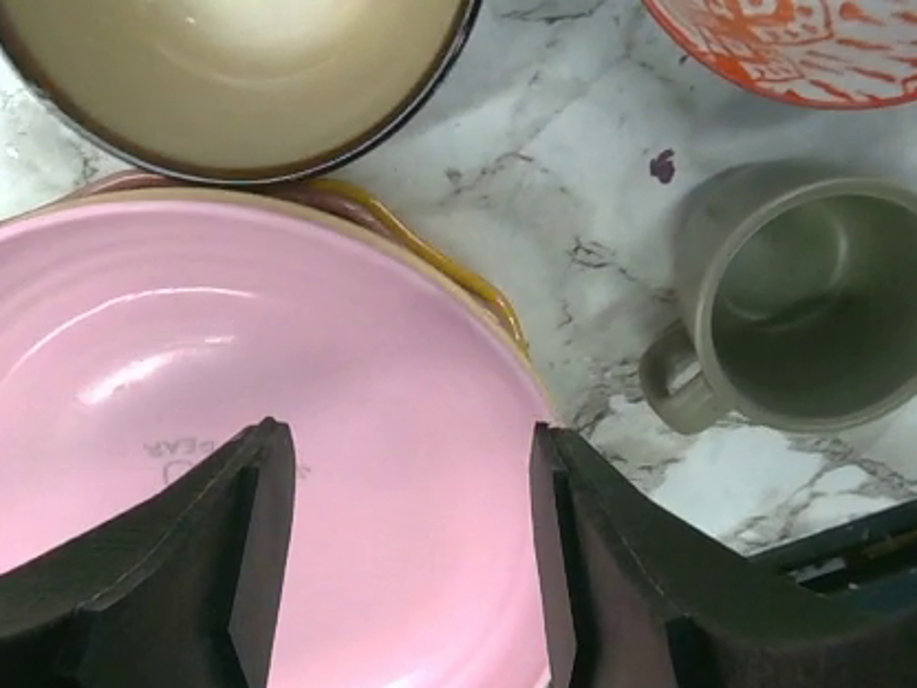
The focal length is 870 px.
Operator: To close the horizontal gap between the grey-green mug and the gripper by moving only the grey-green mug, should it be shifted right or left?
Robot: left
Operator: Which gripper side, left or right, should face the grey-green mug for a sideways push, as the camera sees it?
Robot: right
